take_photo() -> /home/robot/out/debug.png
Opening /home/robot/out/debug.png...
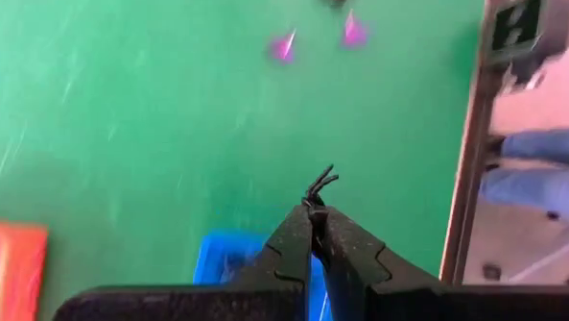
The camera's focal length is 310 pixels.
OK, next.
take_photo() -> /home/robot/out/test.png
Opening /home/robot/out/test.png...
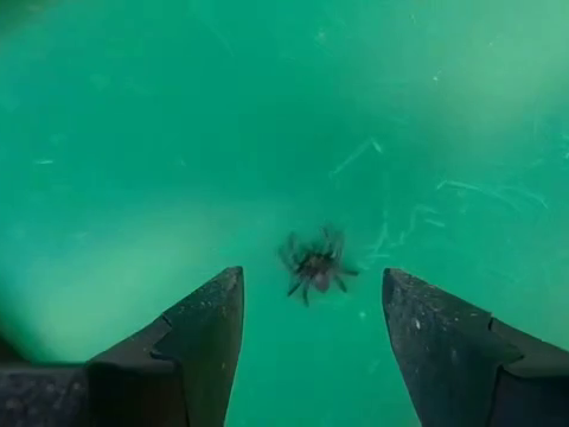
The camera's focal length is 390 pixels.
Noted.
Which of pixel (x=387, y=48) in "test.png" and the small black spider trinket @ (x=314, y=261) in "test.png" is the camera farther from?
In terms of distance to the camera, between pixel (x=387, y=48) in "test.png" and the small black spider trinket @ (x=314, y=261) in "test.png" the larger belongs to the small black spider trinket @ (x=314, y=261) in "test.png".
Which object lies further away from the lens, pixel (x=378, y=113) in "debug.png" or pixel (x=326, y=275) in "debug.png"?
Of pixel (x=378, y=113) in "debug.png" and pixel (x=326, y=275) in "debug.png", the camera is farther from pixel (x=378, y=113) in "debug.png".
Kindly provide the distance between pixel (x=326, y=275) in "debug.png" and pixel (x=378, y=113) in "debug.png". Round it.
Pixel (x=326, y=275) in "debug.png" and pixel (x=378, y=113) in "debug.png" are 18 centimeters apart.
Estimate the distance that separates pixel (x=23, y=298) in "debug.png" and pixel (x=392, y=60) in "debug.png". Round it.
From pixel (x=23, y=298) in "debug.png" to pixel (x=392, y=60) in "debug.png" it is 30 centimeters.
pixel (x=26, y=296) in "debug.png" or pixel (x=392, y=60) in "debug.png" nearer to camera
Between pixel (x=392, y=60) in "debug.png" and pixel (x=26, y=296) in "debug.png", the nearer to the camera turns out to be pixel (x=26, y=296) in "debug.png".
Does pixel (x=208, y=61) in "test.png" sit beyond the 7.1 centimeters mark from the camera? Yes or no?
yes
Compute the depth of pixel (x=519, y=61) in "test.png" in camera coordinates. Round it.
Pixel (x=519, y=61) in "test.png" appears at a camera distance of 13 centimeters.
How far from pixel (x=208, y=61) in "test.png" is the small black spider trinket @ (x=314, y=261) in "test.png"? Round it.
As the crow flies, the small black spider trinket @ (x=314, y=261) in "test.png" to pixel (x=208, y=61) in "test.png" is 8 centimeters.
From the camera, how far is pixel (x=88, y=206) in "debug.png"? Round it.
The depth of pixel (x=88, y=206) in "debug.png" is 22 centimeters.
